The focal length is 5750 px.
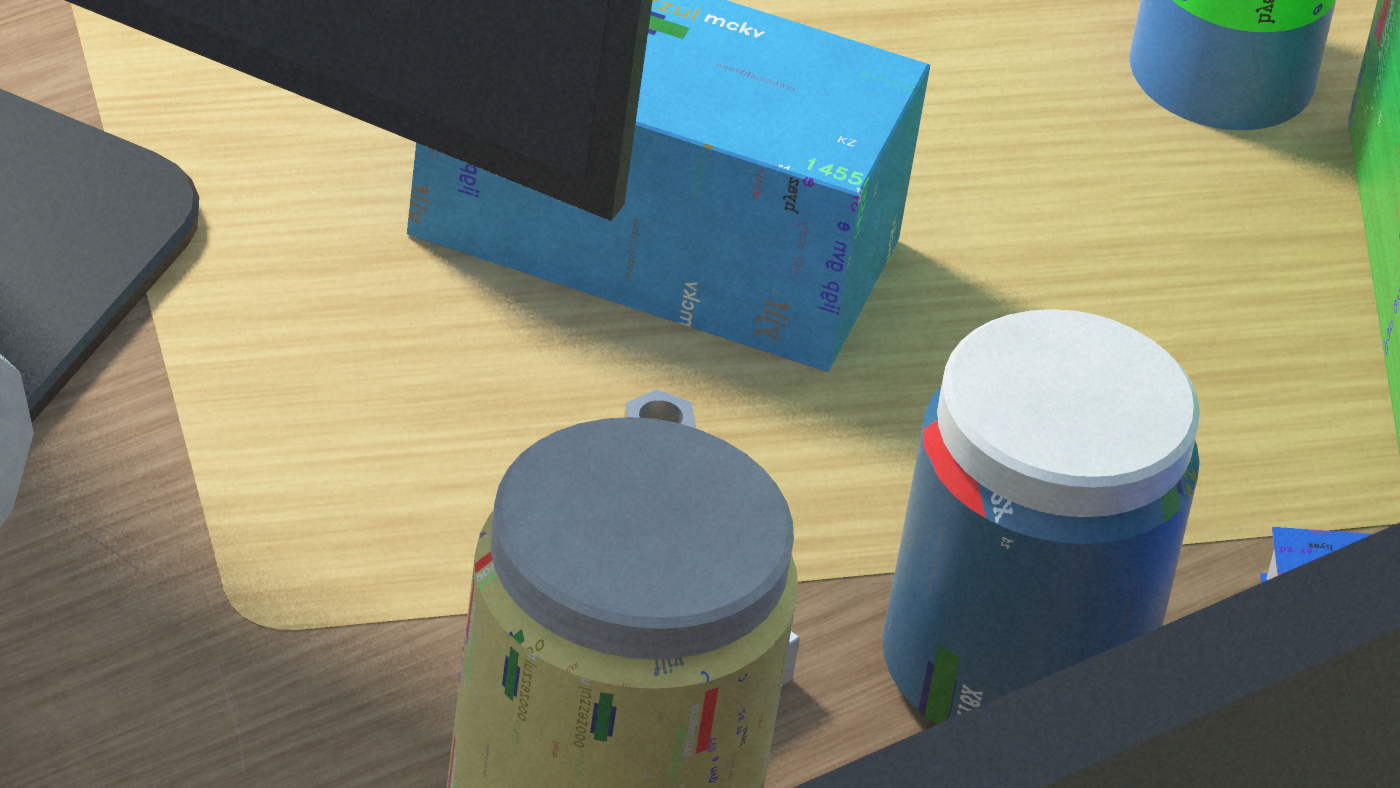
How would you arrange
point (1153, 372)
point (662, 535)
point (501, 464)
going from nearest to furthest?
point (662, 535), point (1153, 372), point (501, 464)

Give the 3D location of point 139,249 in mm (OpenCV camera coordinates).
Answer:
(-165, -43, 1693)

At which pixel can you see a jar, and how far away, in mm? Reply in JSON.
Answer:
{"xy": [626, 615], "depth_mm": 1429}

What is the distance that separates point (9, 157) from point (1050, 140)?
0.33 m

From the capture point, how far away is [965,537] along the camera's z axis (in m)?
1.55

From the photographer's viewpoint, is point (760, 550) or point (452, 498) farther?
point (452, 498)

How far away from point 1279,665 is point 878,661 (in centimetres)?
64.4

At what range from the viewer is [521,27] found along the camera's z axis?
150.8 centimetres

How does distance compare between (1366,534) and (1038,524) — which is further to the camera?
(1366,534)

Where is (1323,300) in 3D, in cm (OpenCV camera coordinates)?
(19.0, -2.8, 175.1)

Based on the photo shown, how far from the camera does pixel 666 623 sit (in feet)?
4.69

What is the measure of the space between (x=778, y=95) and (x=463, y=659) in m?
0.26

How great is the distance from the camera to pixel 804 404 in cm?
169.1

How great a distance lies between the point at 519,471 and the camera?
1462mm

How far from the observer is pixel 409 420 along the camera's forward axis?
5.468 feet

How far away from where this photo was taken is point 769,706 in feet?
4.84

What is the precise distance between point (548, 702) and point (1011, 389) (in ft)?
0.57

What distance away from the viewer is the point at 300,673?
5.209 ft
